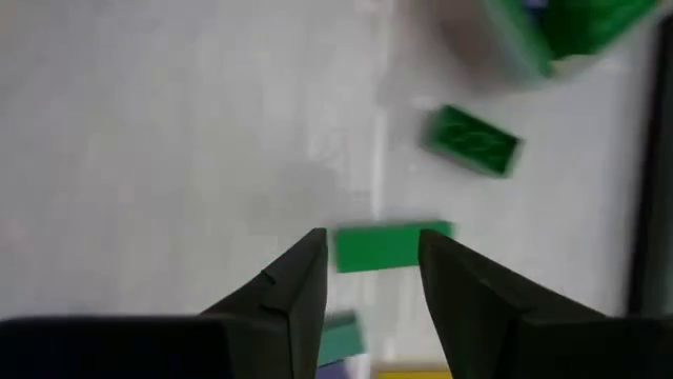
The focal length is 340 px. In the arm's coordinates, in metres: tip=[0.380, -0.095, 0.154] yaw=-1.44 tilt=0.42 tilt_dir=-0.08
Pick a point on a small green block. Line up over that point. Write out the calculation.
Small green block: pixel (342, 345)
Going straight down, the gripper lands at: (332, 223)
Offset right in the image ≈ 0.007 m
Offset up in the image ≈ -0.090 m
Image right, in the arm's axes = (cos(yaw), sin(yaw)) = (cos(-1.44), sin(-1.44)) = (0.130, -0.991)
Image up, in the arm's axes = (-sin(yaw), cos(yaw)) = (0.991, 0.130)
Move = offset right × image right + offset up × image up = 0.007 × (0.130, -0.991) + (-0.090) × (0.991, 0.130) = (-0.088, -0.019) m
Goal = tip + move = (0.380, -0.095) + (-0.088, -0.019) = (0.292, -0.114) m
Length of the move = √((-0.088)² + (-0.019)²) = 0.090 m
Lined up already (within 0.02 m)? 0.090 ≥ 0.02, so no
